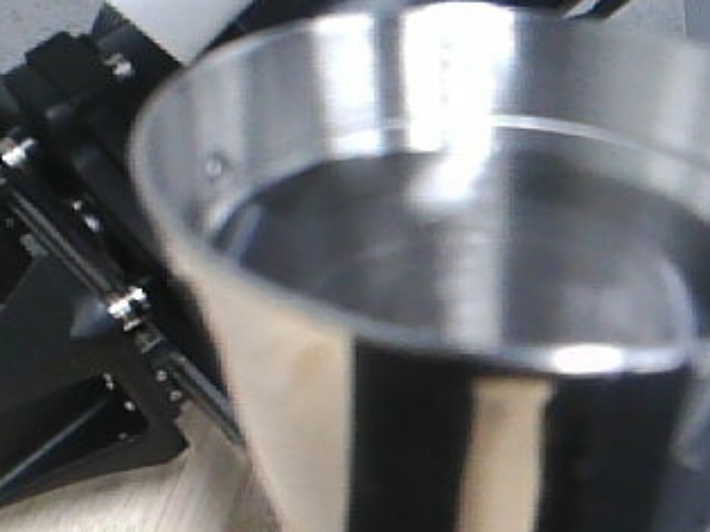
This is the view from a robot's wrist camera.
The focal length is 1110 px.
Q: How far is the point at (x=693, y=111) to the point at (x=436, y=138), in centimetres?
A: 2.4
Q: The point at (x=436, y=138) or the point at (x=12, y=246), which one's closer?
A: point at (x=436, y=138)
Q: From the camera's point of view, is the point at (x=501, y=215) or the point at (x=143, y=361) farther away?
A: point at (x=143, y=361)
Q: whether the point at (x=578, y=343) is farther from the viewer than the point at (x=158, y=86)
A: no
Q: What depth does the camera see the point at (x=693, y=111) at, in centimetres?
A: 9.9
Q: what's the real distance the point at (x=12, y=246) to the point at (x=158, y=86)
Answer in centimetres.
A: 6.5
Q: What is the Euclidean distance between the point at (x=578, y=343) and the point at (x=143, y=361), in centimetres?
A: 13.8
